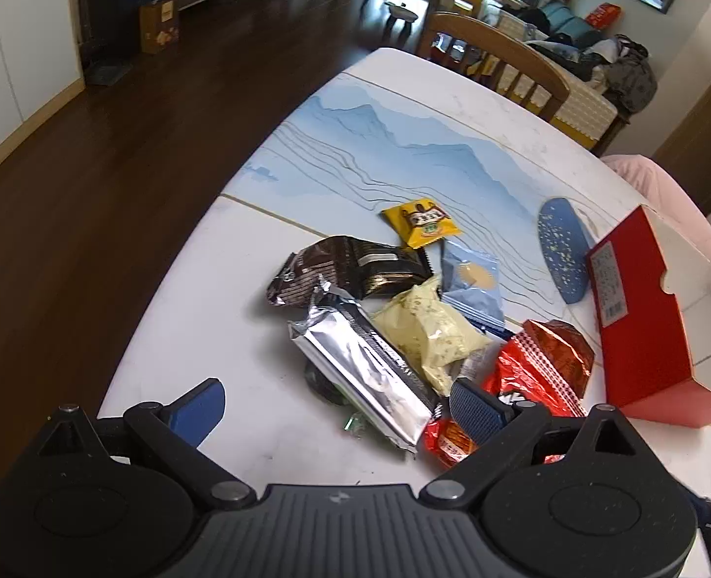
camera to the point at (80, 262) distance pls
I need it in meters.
0.950 meters from the camera.
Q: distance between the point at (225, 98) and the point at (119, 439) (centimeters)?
179.7 centimeters
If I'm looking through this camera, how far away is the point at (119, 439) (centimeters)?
7.6 centimeters, roughly.
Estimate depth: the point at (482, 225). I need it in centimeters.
Roughly 36.8 centimeters from the viewpoint.
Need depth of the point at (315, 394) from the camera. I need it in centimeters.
I'd estimate 23.8 centimeters.
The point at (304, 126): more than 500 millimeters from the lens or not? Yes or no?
no
